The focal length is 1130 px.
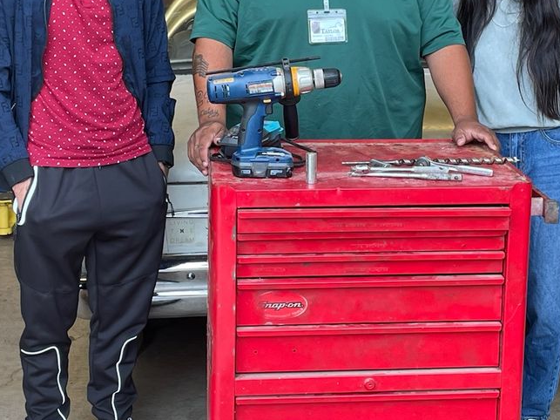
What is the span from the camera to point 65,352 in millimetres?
3092

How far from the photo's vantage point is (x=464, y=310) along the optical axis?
7.98 ft

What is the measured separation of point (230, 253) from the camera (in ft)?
7.71

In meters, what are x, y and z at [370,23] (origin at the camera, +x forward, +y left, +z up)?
(3.07, -0.25, 0.51)

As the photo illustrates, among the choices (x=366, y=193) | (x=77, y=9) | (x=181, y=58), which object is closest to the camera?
(x=366, y=193)

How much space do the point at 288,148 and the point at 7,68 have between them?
28.7 inches

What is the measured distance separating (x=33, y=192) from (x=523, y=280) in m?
1.23

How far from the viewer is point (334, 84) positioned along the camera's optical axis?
2.54 m

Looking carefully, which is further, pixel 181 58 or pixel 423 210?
pixel 181 58

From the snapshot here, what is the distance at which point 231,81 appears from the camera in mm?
2513

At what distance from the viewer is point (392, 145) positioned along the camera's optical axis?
279cm

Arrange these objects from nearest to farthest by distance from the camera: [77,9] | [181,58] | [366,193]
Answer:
[366,193] → [77,9] → [181,58]

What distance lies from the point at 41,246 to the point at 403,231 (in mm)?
1033

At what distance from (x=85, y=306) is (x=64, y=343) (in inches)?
8.3

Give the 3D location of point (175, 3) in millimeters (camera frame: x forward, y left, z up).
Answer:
(4166, 384, 760)

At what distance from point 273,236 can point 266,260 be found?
0.05 meters

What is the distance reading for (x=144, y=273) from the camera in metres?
3.08

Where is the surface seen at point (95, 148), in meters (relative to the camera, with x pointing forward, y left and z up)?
(2.88, 0.47, 0.16)

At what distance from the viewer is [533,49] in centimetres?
291

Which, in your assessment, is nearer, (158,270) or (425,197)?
(425,197)

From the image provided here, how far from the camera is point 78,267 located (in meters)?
3.03

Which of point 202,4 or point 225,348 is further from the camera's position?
point 202,4

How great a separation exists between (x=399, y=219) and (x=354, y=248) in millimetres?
113
